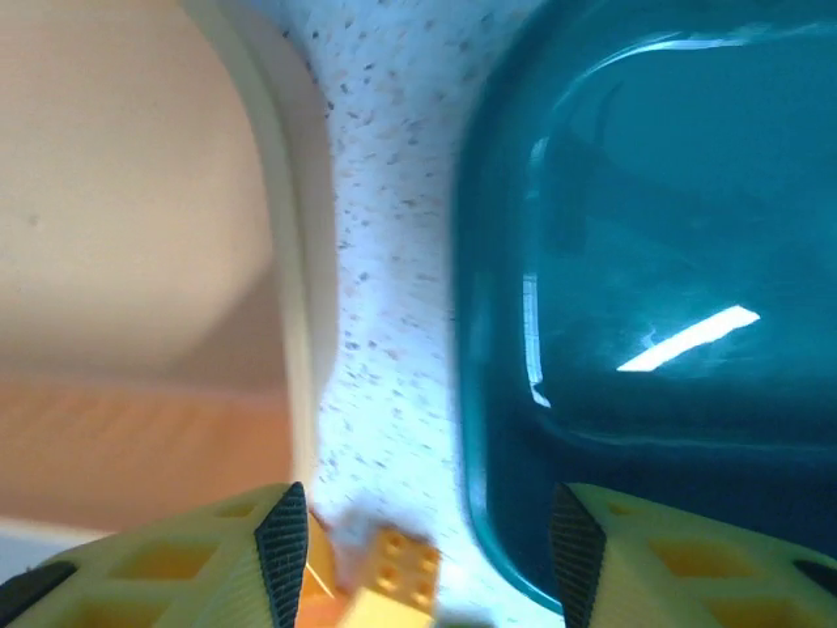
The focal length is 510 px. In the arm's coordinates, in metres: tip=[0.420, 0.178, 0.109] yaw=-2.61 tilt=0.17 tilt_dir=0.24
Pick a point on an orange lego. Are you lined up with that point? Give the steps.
Orange lego: at (406, 569)
Where the gripper would land: (468, 320)
Error right in the image ≈ -0.025 m
Error up in the image ≈ -0.117 m
Image right, in the arm's axes = (cos(yaw), sin(yaw)) = (cos(-2.61), sin(-2.61)) = (-0.862, -0.507)
Image up, in the arm's axes = (-sin(yaw), cos(yaw)) = (0.507, -0.862)
Move = error right × image right + error up × image up = -0.025 × (-0.862, -0.507) + (-0.117) × (0.507, -0.862) = (-0.038, 0.114) m
Target = tip + move = (0.420, 0.178) + (-0.038, 0.114) = (0.382, 0.292) m
Length of the move = √((-0.038)² + 0.114²) = 0.120 m
Lined up (within 0.02 m)? 0.120 ≥ 0.02, so no
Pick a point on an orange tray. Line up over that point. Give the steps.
Orange tray: at (131, 262)
Where the gripper would land: (468, 320)
Error right in the image ≈ -0.123 m
Error up in the image ≈ 0.016 m
Image right, in the arm's axes = (cos(yaw), sin(yaw)) = (cos(-2.61), sin(-2.61)) = (-0.862, -0.507)
Image up, in the arm's axes = (-sin(yaw), cos(yaw)) = (0.507, -0.862)
Move = error right × image right + error up × image up = -0.123 × (-0.862, -0.507) + 0.016 × (0.507, -0.862) = (0.114, 0.049) m
Target = tip + move = (0.420, 0.178) + (0.114, 0.049) = (0.534, 0.227) m
Length of the move = √(0.114² + 0.049²) = 0.124 m
Lined up before the move (within 0.02 m)? 0.124 ≥ 0.02, so no
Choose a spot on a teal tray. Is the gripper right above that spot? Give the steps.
Teal tray: at (654, 262)
Where the gripper would land: (468, 320)
Error right in the image ≈ 0.057 m
Error up in the image ≈ 0.021 m
Image right, in the arm's axes = (cos(yaw), sin(yaw)) = (cos(-2.61), sin(-2.61)) = (-0.862, -0.507)
Image up, in the arm's axes = (-sin(yaw), cos(yaw)) = (0.507, -0.862)
Move = error right × image right + error up × image up = 0.057 × (-0.862, -0.507) + 0.021 × (0.507, -0.862) = (-0.038, -0.047) m
Target = tip + move = (0.420, 0.178) + (-0.038, -0.047) = (0.382, 0.131) m
Length of the move = √((-0.038)² + (-0.047)²) = 0.060 m
Lined up (within 0.02 m)? 0.060 ≥ 0.02, so no
